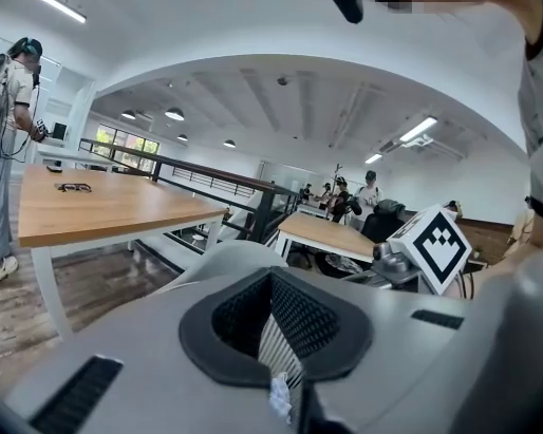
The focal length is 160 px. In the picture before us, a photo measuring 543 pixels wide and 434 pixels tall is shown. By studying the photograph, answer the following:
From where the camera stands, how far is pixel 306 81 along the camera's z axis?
264.1cm

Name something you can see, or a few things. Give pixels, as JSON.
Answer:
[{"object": "person", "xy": [2, 137]}]

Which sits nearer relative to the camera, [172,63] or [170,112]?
[172,63]

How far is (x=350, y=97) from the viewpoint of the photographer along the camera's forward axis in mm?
2704

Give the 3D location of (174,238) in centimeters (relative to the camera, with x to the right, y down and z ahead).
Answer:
(-92.1, 22.3, 140.4)

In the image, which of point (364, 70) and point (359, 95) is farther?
point (359, 95)

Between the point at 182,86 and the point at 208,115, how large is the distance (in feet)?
6.107

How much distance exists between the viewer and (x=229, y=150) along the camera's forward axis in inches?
241.84

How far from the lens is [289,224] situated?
3.943 feet

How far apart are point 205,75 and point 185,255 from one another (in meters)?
4.235

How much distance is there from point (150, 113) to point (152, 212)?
266.13 inches

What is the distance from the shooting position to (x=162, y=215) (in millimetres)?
571

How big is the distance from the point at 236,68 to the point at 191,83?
3334 mm

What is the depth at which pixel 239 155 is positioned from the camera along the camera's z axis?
6070 mm

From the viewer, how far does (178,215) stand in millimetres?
642

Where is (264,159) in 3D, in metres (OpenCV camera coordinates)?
(-0.267, -2.211, 5.914)

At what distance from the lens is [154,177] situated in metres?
1.409

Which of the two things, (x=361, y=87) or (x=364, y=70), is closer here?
(x=364, y=70)
